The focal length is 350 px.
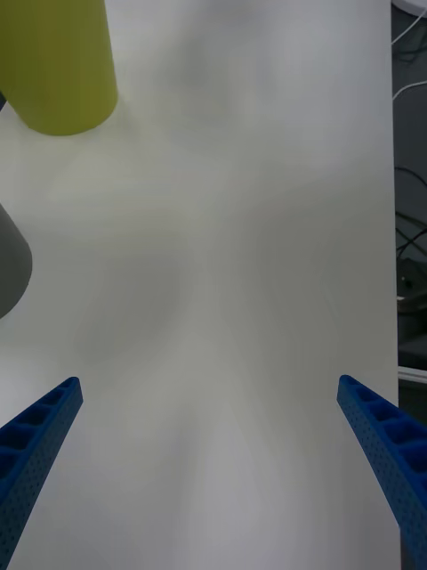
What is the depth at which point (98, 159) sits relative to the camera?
19.59 inches

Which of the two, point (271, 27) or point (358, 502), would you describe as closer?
point (358, 502)

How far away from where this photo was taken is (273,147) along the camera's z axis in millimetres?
503

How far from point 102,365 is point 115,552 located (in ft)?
0.573

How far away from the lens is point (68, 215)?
1.512 ft

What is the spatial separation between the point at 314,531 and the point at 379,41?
29.14 inches

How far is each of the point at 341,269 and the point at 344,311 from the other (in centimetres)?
5.4

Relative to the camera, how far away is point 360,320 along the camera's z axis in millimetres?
406

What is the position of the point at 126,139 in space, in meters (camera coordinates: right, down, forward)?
(-0.125, -0.217, 0.511)

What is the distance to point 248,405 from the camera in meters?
0.369

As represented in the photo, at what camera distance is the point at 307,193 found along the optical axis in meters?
0.473

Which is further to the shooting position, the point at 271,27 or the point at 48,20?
the point at 271,27

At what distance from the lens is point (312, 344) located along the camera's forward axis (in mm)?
395

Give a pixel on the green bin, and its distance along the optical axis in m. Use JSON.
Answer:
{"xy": [58, 62], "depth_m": 0.419}

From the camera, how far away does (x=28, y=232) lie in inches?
17.81

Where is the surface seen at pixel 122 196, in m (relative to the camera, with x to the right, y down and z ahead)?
(-0.122, -0.122, 0.472)

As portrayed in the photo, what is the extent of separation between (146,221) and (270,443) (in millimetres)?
303

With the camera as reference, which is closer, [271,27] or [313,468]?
[313,468]
